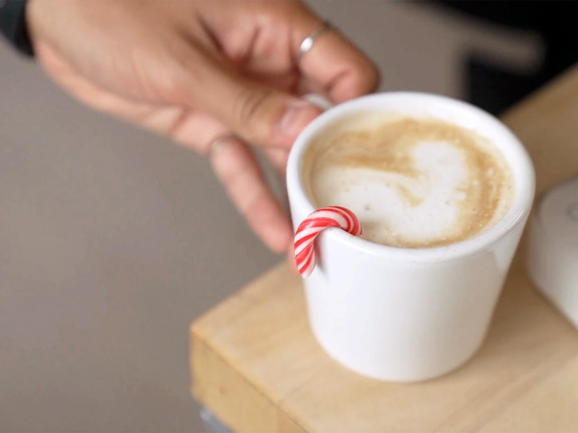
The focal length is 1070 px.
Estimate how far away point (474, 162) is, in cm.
36.9
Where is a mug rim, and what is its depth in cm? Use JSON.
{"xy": [423, 253], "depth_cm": 32.6}
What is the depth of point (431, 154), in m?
0.38
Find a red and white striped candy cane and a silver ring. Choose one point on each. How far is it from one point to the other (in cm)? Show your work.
Red and white striped candy cane: pixel (316, 228), depth ~ 33.0 cm
Silver ring: pixel (311, 40), depth ~ 46.0 cm
Offset across the image ~ 8.0 cm
Depth offset = 46.0 - 33.0 = 13.0 cm
Straight-line distance = sqrt(offset across the image**2 + depth offset**2) = sqrt(8.0**2 + 13.0**2) = 15.3 cm
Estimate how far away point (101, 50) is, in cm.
47.1
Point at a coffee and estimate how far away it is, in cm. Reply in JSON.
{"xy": [409, 177], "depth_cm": 36.7}
